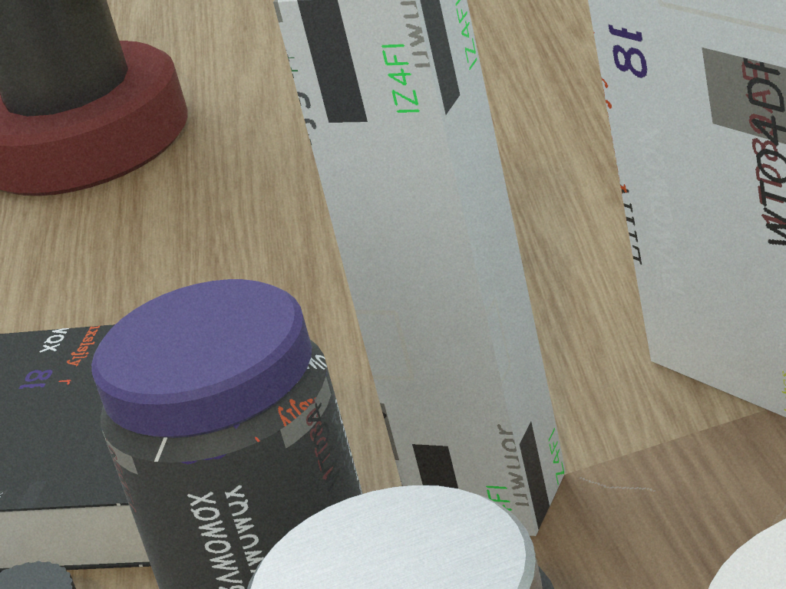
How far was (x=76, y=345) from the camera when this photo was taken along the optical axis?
2.507 feet

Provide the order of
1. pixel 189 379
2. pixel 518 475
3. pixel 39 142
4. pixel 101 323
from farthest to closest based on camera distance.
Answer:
pixel 39 142
pixel 101 323
pixel 518 475
pixel 189 379

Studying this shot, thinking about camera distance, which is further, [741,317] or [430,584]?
[741,317]

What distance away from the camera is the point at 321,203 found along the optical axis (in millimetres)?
887

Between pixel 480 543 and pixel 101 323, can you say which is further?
pixel 101 323

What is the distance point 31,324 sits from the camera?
848 mm

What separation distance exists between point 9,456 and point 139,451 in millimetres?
184

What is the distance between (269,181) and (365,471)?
0.255 meters

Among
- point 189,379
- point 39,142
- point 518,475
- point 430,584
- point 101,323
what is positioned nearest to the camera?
point 430,584

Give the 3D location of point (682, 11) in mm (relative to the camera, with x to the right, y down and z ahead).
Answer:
(93, -90, 608)

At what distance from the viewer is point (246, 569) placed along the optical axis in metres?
0.548

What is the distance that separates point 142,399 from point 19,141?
444 millimetres

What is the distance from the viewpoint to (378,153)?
0.578 metres

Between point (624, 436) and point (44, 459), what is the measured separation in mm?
211

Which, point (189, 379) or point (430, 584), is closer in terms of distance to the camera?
point (430, 584)

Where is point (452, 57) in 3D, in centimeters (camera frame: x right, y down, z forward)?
(1.8, -7.1, 56.9)

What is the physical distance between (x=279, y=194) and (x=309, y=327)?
127mm

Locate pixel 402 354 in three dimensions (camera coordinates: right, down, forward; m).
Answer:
(0.003, 0.020, 0.620)

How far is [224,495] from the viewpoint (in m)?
0.534

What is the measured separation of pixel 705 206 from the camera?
0.648 metres

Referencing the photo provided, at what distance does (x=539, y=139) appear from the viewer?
2.934ft

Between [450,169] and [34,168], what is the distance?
422 mm

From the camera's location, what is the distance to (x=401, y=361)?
24.48 inches
